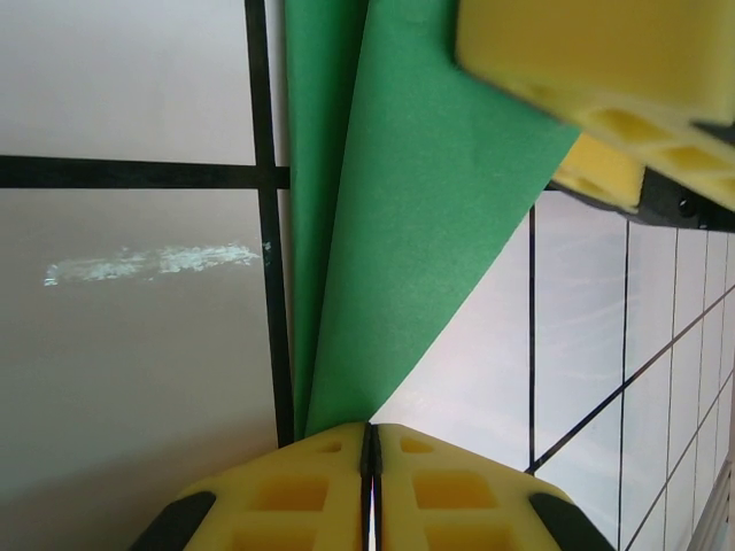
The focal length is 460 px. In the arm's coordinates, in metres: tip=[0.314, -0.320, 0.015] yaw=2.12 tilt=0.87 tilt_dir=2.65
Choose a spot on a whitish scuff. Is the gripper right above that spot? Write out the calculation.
Whitish scuff: at (146, 264)
Where the gripper would land: (350, 434)
Error right in the image: about -0.041 m
Error up in the image: about 0.038 m
Image right, in the arm's axes = (cos(yaw), sin(yaw)) = (cos(2.12), sin(2.12)) = (-0.522, 0.853)
Image up, in the arm's axes = (-sin(yaw), cos(yaw)) = (-0.853, -0.522)
Move = error right * image right + error up * image up = -0.041 * (-0.522, 0.853) + 0.038 * (-0.853, -0.522) = (-0.011, -0.055) m
Goal = tip + move = (0.314, -0.320) + (-0.011, -0.055) = (0.303, -0.375) m
Length of the move = sqrt((-0.011)^2 + (-0.055)^2) = 0.056 m
Lined up (within 0.02 m)? 0.056 >= 0.02, so no
